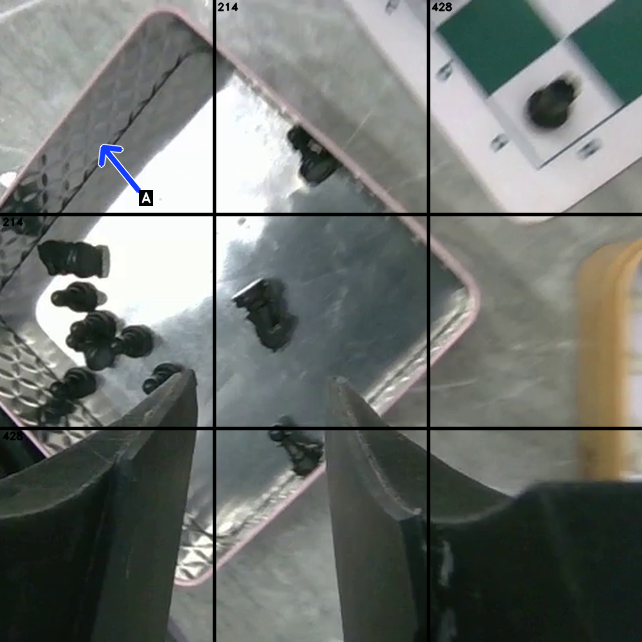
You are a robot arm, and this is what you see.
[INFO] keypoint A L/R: left
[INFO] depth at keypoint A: 0.272 m
